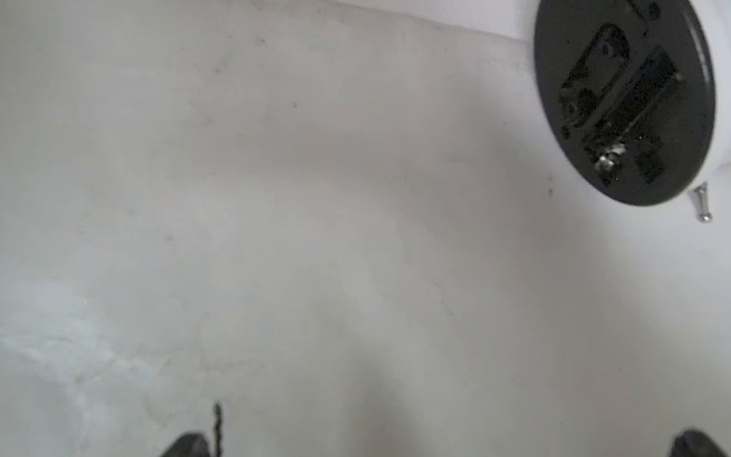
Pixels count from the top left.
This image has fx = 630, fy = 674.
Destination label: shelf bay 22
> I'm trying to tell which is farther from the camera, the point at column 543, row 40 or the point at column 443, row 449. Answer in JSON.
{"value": "point at column 543, row 40"}
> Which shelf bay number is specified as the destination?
Shelf bay 22
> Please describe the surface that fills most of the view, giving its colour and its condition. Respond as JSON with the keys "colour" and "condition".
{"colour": "pale grey to off-white", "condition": "mostly plain, with small dark specks and faint marks"}
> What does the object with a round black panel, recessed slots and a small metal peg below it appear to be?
It appears to be an alarm clock seen from the back.
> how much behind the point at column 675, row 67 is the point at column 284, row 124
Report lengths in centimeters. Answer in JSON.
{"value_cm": 4.8}
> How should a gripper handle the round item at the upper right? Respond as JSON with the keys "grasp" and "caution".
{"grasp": "hold it gently by its outer rim or sides", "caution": "avoid pressing on the recessed parts or the small metal piece beneath it"}
